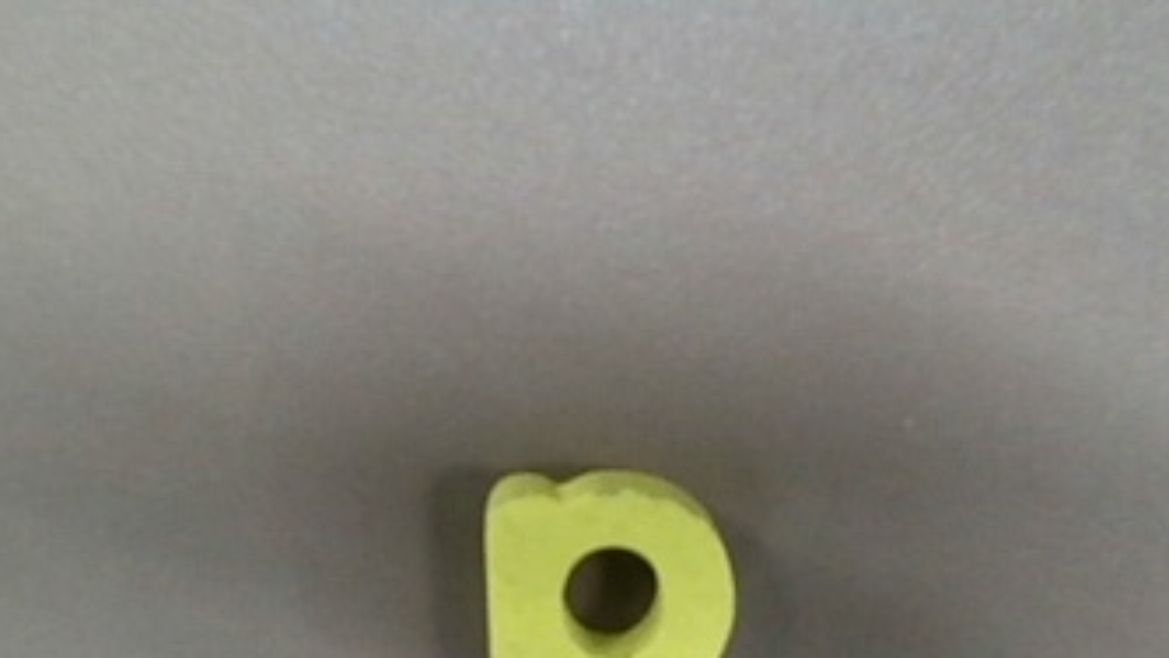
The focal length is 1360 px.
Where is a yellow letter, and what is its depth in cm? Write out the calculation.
Pixel: (540, 523)
Opposite edges: (488, 593), (733, 593)
Size in the image = 733 - 488 = 245 px
Physical size ~ 2.5 cm
Depth = focal length * physical size / size in the image = 1360 * 2.5 / 245 = 13.9 cm
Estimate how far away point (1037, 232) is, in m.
0.13
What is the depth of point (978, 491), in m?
0.14
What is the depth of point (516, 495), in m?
0.14
